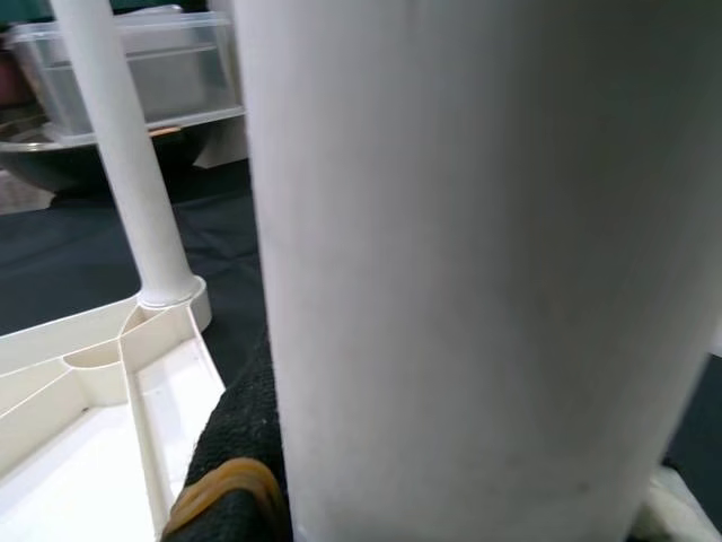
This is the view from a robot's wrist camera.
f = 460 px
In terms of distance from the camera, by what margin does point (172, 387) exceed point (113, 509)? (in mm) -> 67
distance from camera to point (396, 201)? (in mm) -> 44
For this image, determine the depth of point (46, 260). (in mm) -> 404
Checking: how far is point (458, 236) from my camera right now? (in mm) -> 44
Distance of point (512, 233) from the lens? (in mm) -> 43
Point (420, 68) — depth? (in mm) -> 40
